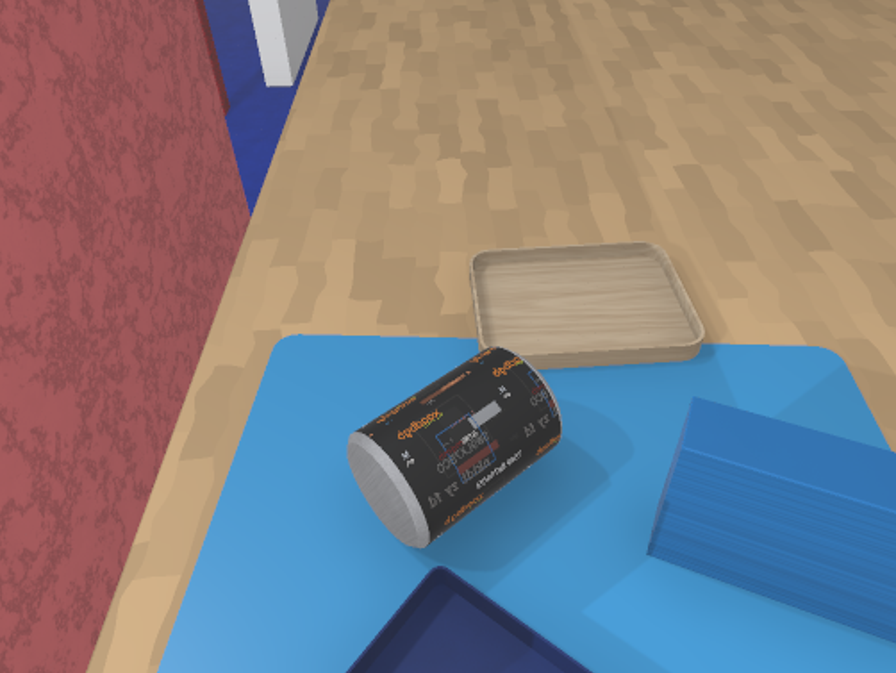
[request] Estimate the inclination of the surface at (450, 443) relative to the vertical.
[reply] 61°
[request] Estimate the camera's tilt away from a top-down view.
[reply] 46°
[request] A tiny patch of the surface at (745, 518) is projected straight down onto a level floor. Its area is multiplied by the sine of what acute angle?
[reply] 0°
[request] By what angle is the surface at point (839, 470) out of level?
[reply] 0°
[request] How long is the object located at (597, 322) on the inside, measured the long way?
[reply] 0.161 m
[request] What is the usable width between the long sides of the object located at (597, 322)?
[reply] 0.123 m
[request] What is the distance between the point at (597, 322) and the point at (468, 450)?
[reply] 0.205 m
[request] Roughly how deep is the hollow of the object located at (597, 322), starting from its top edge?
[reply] 0.013 m
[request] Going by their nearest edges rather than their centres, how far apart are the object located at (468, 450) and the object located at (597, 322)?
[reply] 0.035 m
